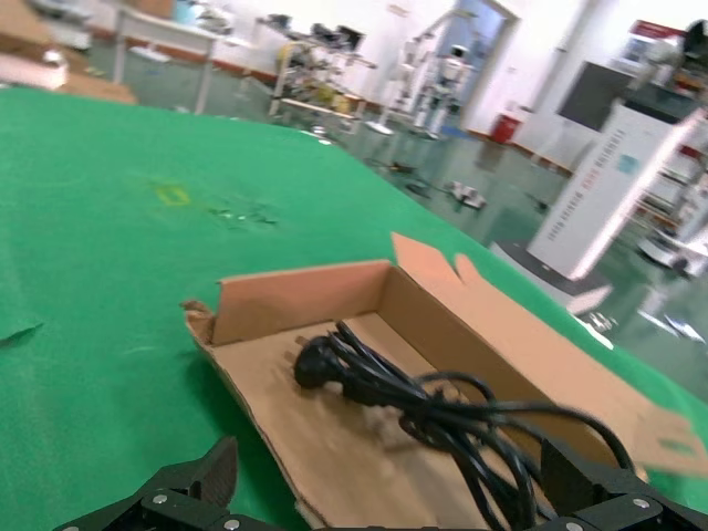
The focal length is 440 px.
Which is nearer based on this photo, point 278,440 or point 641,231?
point 278,440

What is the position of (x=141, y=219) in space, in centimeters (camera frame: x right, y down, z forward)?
(-20.7, -4.7, 41.5)

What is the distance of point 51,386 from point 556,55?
24.493 feet

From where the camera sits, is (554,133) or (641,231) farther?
(554,133)

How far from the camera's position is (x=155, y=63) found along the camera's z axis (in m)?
4.461

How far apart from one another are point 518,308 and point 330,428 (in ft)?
1.142

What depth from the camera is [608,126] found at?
2080 mm

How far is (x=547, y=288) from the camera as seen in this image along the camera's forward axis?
85.02 inches

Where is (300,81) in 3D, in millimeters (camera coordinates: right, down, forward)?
(-598, -1994, 4611)

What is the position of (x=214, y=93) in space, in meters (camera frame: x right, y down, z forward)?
(-1.389, -1.705, 4.207)

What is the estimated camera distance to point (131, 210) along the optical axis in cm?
42.1

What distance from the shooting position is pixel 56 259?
0.326m

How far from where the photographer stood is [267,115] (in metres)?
4.201

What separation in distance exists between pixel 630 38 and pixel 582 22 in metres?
0.663

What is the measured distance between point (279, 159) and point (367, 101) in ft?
17.417

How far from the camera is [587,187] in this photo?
2173 mm

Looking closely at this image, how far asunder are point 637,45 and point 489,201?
12.055ft

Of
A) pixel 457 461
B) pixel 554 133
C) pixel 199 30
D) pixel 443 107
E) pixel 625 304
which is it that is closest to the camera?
pixel 457 461

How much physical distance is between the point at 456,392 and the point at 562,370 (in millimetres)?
130

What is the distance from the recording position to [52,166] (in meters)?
0.436

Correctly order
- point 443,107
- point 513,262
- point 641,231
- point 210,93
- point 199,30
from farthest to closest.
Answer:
point 443,107 → point 641,231 → point 210,93 → point 199,30 → point 513,262

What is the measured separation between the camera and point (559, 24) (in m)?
6.039

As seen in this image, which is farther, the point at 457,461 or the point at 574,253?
the point at 574,253
